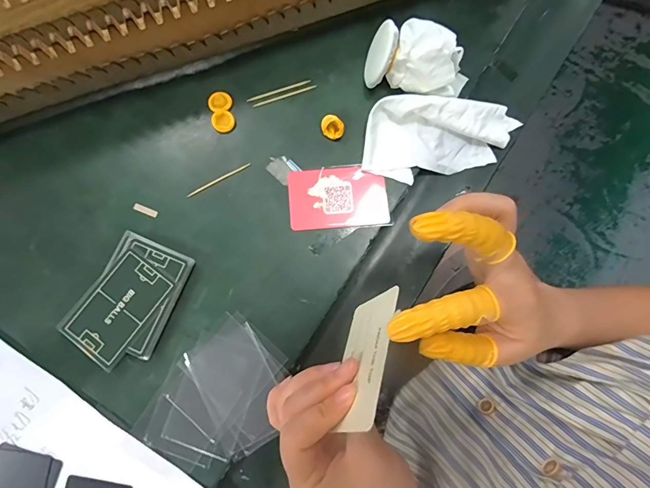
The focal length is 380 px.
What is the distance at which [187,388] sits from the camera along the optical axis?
12.17 inches

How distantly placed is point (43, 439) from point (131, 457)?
0.243 ft

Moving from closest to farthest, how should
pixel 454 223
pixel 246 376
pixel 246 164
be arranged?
pixel 454 223
pixel 246 376
pixel 246 164

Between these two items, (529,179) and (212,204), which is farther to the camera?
(529,179)

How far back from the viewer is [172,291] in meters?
0.31

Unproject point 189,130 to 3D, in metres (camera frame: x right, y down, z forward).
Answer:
(-0.124, -0.104, 0.348)

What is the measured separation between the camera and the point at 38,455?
30.0cm

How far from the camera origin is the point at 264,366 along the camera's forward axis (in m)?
0.31

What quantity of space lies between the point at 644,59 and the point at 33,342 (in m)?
1.61

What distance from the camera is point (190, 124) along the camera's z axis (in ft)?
1.15

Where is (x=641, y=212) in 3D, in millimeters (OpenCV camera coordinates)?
(925, -91, 1109)

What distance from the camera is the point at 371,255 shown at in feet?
1.10

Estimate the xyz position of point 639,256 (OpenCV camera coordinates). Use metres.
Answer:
(0.908, 0.036, 1.096)

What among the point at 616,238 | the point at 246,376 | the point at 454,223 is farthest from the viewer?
the point at 616,238

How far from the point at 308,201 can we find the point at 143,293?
0.16m

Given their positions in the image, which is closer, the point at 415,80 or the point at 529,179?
the point at 415,80

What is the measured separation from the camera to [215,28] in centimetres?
31.3

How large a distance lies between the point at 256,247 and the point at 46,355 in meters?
0.19

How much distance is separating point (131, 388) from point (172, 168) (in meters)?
0.19

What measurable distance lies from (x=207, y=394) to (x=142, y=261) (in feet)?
0.40

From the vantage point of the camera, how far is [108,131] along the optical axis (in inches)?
13.65

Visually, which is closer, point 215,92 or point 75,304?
point 75,304

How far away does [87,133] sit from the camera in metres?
0.34
